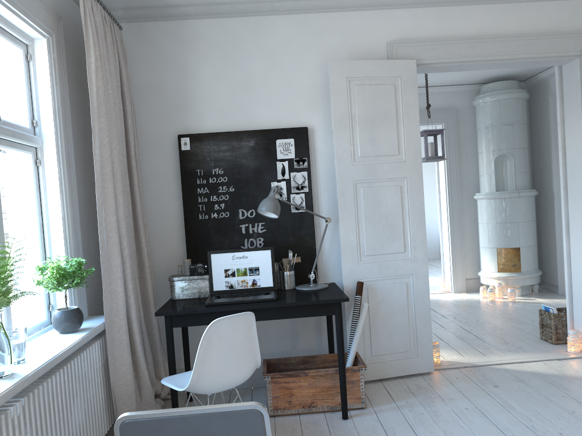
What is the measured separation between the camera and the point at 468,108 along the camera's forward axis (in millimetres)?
6870

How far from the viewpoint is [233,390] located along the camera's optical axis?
3734mm

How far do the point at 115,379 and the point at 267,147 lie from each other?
6.10ft

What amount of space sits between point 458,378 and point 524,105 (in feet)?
13.7

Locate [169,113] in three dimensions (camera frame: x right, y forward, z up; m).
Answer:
(-0.89, 3.70, 0.84)

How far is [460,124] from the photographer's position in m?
6.87

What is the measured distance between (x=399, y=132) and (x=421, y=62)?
0.56 meters

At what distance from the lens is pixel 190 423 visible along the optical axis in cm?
138

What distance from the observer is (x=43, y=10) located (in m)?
2.72

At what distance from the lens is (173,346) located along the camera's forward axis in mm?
3035

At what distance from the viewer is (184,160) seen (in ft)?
12.0

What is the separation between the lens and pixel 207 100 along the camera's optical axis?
3.71 meters

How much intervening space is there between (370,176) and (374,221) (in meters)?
0.32

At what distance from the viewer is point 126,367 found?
2974mm

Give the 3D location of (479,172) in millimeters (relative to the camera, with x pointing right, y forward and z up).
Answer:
(2501, 6670, 721)

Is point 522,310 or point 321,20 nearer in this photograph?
point 321,20

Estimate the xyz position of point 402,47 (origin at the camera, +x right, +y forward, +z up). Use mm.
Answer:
(822, 3728, 1332)

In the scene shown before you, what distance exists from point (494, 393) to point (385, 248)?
121 cm

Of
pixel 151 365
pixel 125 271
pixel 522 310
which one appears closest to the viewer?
pixel 125 271

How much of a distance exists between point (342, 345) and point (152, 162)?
1901 millimetres

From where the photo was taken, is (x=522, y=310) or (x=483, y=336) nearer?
(x=483, y=336)

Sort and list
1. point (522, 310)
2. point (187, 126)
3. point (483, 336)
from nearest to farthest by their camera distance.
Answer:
point (187, 126), point (483, 336), point (522, 310)

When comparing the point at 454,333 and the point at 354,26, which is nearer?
the point at 354,26
